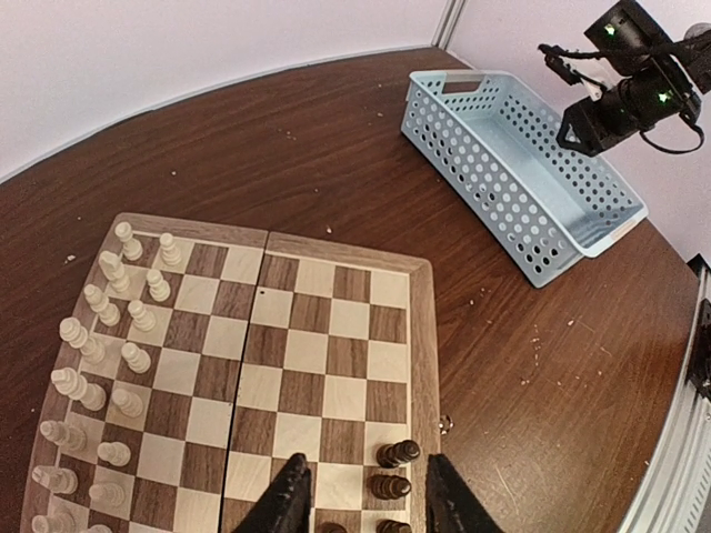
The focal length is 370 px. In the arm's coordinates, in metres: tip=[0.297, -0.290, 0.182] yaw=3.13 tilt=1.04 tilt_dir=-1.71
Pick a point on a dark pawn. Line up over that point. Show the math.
Dark pawn: pixel (391, 455)
Spot straight below the gripper: (320, 489)
Error right in the picture ≈ 0.041 m
Error up in the picture ≈ 0.021 m
Picture right, in the arm's axes = (cos(yaw), sin(yaw)) = (cos(3.13), sin(3.13)) = (-1.000, 0.012)
Picture up, in the arm's axes = (-sin(yaw), cos(yaw)) = (-0.012, -1.000)
Move = error right · picture right + error up · picture up = 0.041 · (-1.000, 0.012) + 0.021 · (-0.012, -1.000) = (-0.041, -0.021) m
Goal = tip + move = (0.297, -0.290) + (-0.041, -0.021) = (0.256, -0.311) m
Length of the move = √((-0.041)² + (-0.021)²) = 0.046 m
Already lined up (within 0.02 m)? 0.046 ≥ 0.02, so no
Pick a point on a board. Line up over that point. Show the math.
Board: pixel (292, 344)
Spot straight below the gripper: (320, 489)
Error right in the picture ≈ -0.025 m
Error up in the picture ≈ 0.099 m
Picture right, in the arm's axes = (cos(yaw), sin(yaw)) = (cos(3.13), sin(3.13)) = (-1.000, 0.012)
Picture up, in the arm's axes = (-sin(yaw), cos(yaw)) = (-0.012, -1.000)
Move = error right · picture right + error up · picture up = -0.025 · (-1.000, 0.012) + 0.099 · (-0.012, -1.000) = (0.024, -0.099) m
Goal = tip + move = (0.297, -0.290) + (0.024, -0.099) = (0.321, -0.389) m
Length of the move = √(0.024² + (-0.099)²) = 0.102 m
Already lined up (within 0.02 m)? 0.102 ≥ 0.02, so no
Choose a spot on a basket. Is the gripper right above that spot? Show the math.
Basket: pixel (500, 171)
Spot straight below the gripper: (320, 489)
Error right in the picture ≈ 0.154 m
Error up in the picture ≈ 0.281 m
Picture right, in the arm's axes = (cos(yaw), sin(yaw)) = (cos(3.13), sin(3.13)) = (-1.000, 0.012)
Picture up, in the arm's axes = (-sin(yaw), cos(yaw)) = (-0.012, -1.000)
Move = error right · picture right + error up · picture up = 0.154 · (-1.000, 0.012) + 0.281 · (-0.012, -1.000) = (-0.157, -0.279) m
Goal = tip + move = (0.297, -0.290) + (-0.157, -0.279) = (0.140, -0.569) m
Length of the move = √((-0.157)² + (-0.279)²) = 0.320 m
Lined up (within 0.02 m)? 0.320 ≥ 0.02, so no
